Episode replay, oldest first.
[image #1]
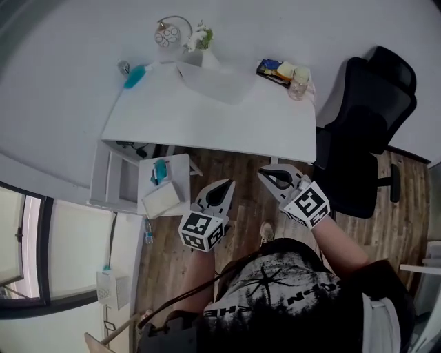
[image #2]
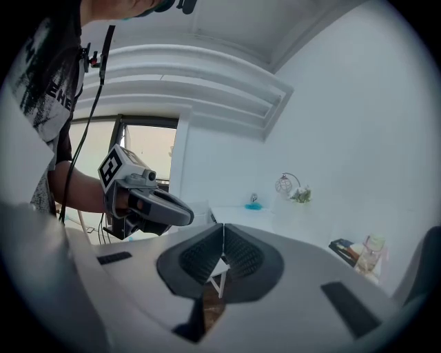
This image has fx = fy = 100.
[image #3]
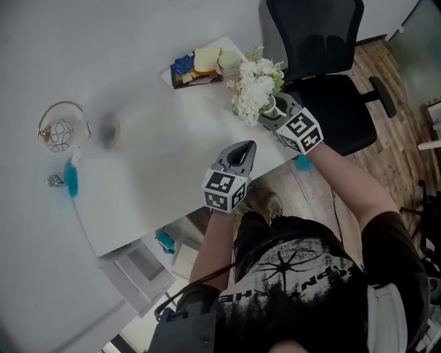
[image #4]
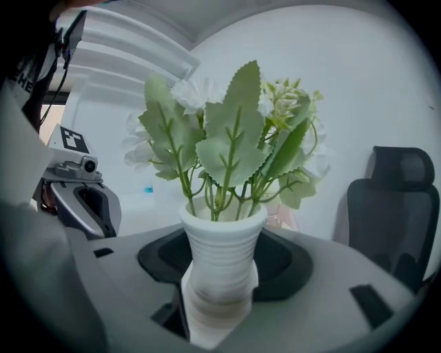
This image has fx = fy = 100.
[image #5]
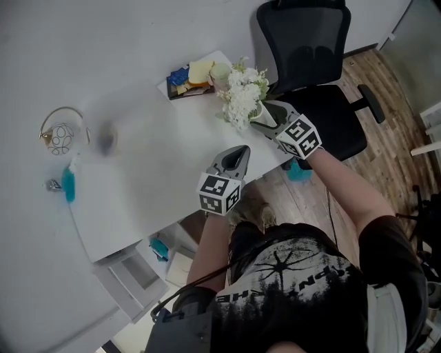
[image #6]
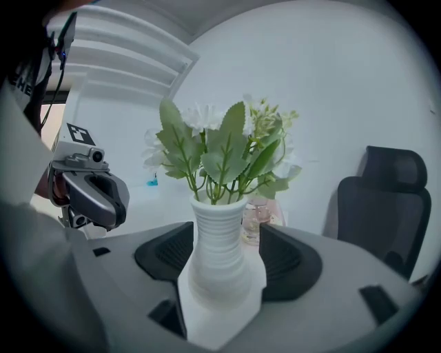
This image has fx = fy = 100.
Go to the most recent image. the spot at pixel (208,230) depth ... 9 centimetres
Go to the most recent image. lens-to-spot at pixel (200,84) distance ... 68 centimetres
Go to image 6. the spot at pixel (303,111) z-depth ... 36 centimetres
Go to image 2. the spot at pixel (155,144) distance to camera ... 112 centimetres
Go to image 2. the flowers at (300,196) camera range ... 57 centimetres
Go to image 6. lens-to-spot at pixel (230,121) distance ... 9 centimetres
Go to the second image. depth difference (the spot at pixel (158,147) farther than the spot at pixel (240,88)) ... 22 centimetres
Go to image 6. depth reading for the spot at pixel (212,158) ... 9 centimetres
